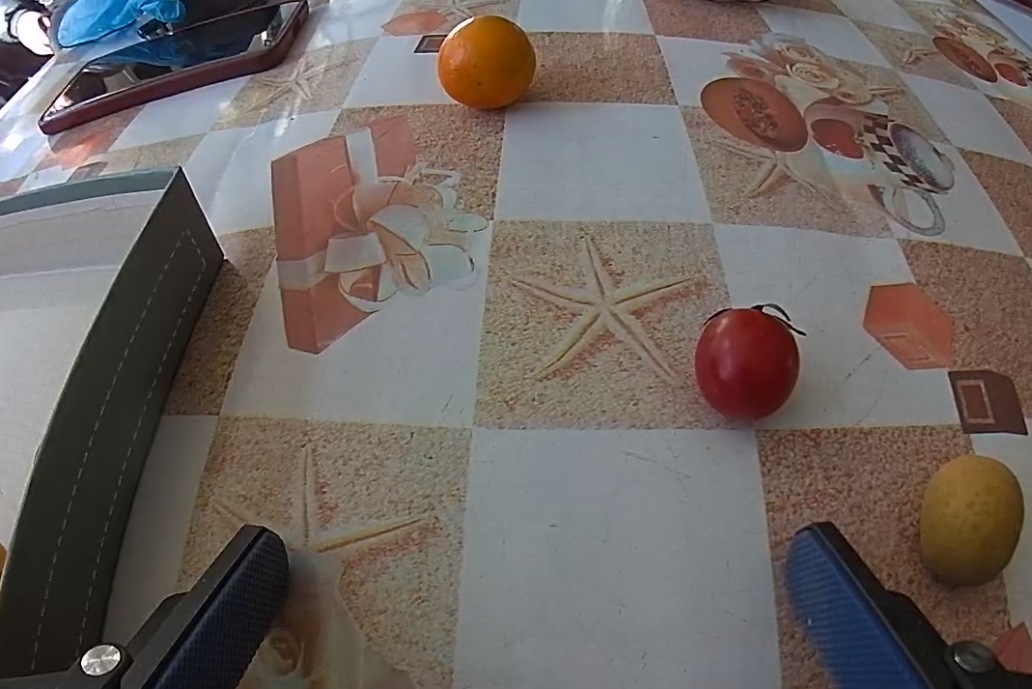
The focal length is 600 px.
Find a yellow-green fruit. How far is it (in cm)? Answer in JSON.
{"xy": [970, 515], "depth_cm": 9.2}
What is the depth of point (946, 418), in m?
0.12
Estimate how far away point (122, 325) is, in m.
0.11
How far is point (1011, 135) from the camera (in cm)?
20.4
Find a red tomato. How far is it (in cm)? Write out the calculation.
Position in the image: (744, 358)
Edge pixels: (747, 308), (747, 419)
Size in pixels = 419 - 308 = 111 px
Physical size ≈ 2.3 cm
Distance = focal length * physical size / size in pixels = 600 * 2.3 / 111 = 12.4 cm
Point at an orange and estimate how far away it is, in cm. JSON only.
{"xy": [488, 62], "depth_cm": 17.7}
